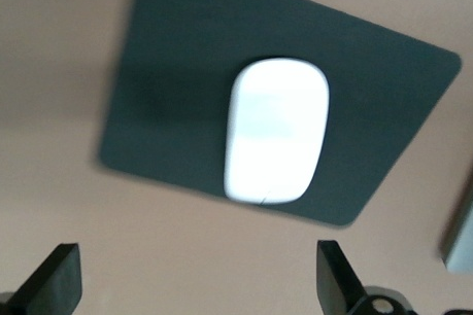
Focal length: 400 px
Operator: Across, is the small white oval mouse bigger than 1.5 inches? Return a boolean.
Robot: true
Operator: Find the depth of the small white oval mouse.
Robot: 10.2 inches
